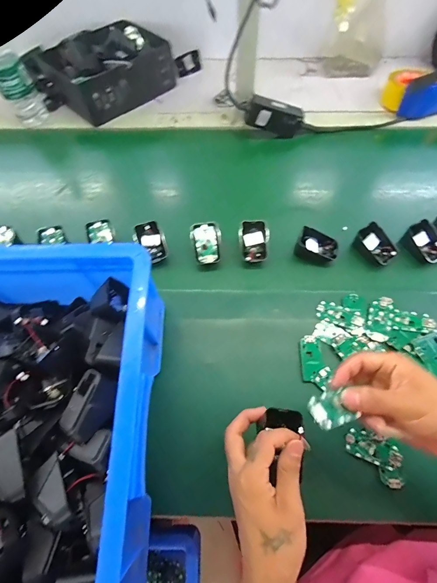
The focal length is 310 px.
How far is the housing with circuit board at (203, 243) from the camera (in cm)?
50.6
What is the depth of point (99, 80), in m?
0.664
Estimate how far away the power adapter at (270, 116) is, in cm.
63.2
